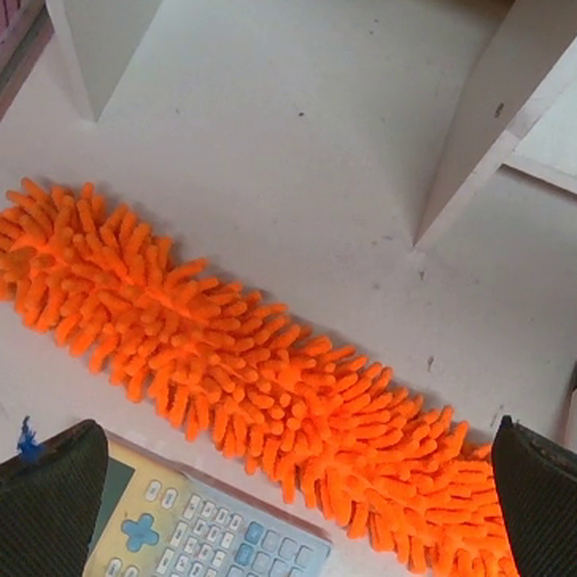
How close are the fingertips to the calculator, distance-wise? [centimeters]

22.7 cm away.

